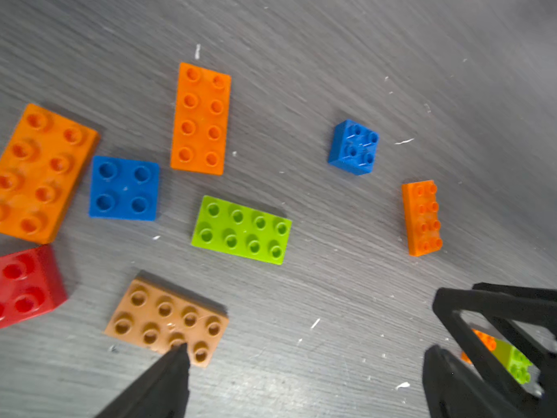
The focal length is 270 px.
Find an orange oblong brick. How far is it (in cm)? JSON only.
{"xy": [420, 206], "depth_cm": 25.0}
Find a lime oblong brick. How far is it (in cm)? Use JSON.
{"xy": [239, 230], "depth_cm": 18.6}
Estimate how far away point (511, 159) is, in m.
0.327
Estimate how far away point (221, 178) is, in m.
0.190
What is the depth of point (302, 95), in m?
0.216
